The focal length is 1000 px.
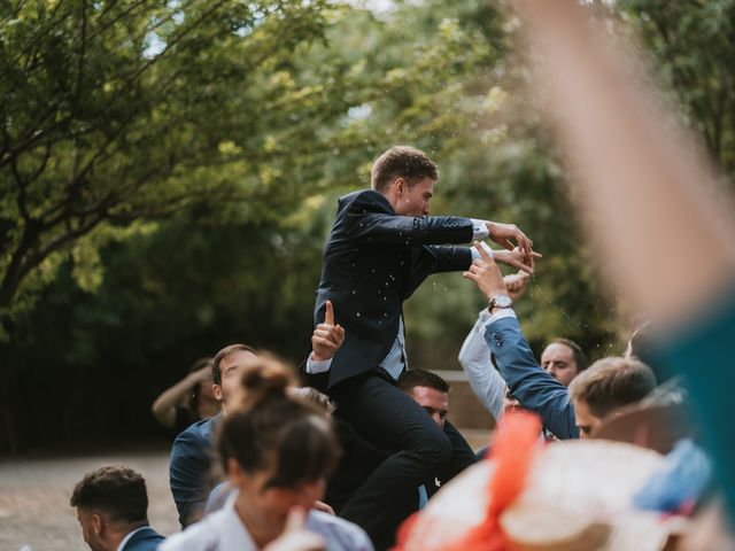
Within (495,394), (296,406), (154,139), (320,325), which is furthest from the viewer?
(154,139)

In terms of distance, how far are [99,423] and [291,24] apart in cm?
1748

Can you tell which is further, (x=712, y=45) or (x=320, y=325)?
(x=712, y=45)

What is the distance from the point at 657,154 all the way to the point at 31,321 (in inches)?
768

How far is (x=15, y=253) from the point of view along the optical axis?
837 cm

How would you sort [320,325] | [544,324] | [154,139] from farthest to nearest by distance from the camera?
1. [544,324]
2. [154,139]
3. [320,325]

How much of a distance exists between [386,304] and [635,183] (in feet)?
12.4

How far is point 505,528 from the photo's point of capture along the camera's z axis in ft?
7.09

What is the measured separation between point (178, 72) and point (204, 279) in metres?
15.1

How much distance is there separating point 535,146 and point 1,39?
39.1 ft

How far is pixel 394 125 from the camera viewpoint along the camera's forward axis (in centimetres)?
1045

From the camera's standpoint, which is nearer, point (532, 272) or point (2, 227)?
point (532, 272)

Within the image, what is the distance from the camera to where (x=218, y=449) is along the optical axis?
2756mm

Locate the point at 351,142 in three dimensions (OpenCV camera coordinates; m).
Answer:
(-0.16, -1.34, 10.15)

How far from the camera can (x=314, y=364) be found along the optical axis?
4.67m

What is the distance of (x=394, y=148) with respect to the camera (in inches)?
199

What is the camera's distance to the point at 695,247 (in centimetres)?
103

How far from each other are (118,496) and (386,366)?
4.68 feet

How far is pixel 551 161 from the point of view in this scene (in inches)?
656

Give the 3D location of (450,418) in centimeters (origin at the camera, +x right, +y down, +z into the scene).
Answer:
(184, 317, 2225)

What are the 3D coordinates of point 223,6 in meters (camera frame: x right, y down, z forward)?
(-1.08, -2.01, 7.51)

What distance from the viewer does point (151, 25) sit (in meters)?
7.66

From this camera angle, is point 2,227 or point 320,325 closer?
point 320,325
